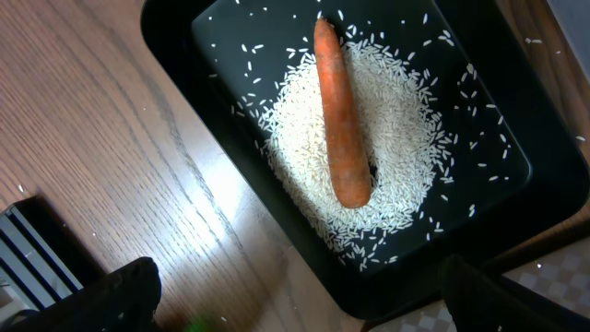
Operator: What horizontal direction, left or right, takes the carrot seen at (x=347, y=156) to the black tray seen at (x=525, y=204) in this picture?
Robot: right
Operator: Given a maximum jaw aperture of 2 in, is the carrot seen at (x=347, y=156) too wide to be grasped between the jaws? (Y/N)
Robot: N
